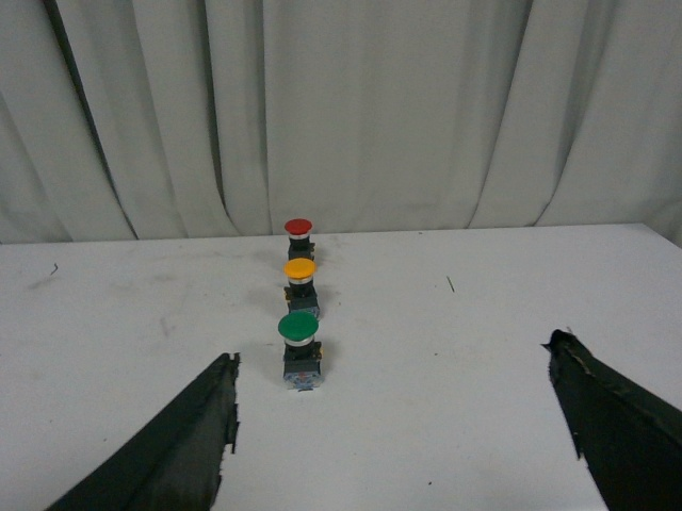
Please estimate how far the yellow button located at (301,283) lies ahead of the gripper tips along its pointing axis.
Options: 23.5 centimeters | 33.0 centimeters | 46.3 centimeters
Answer: 33.0 centimeters
sideways offset the yellow button located at (301,283) vs gripper
Options: 5.5 centimeters left | 5.5 centimeters right
Answer: 5.5 centimeters left
